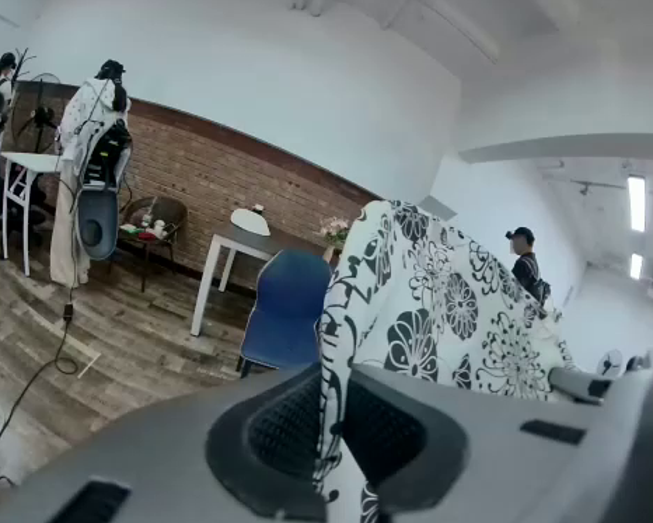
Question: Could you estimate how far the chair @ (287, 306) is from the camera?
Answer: 1.23 m

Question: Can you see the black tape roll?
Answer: no

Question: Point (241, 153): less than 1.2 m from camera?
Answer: no

